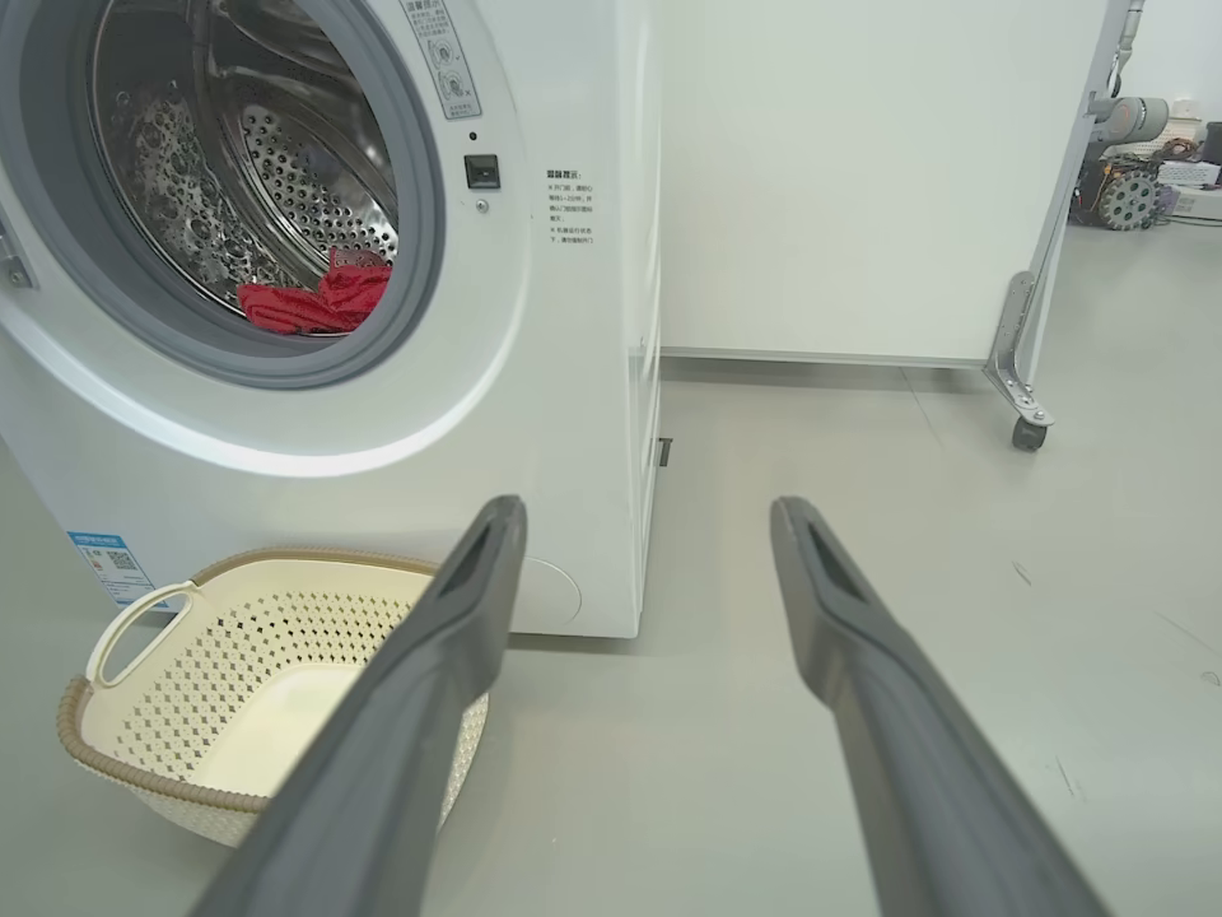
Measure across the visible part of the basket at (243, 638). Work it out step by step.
Physical size ≈ 21.9 cm
Opposite edges: (132, 790), (309, 550)
Size in the image = √((309 − 132)² + (790 − 550)²) = 298 px
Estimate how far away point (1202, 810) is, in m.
0.474
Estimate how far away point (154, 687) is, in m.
0.487
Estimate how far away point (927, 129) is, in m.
0.841
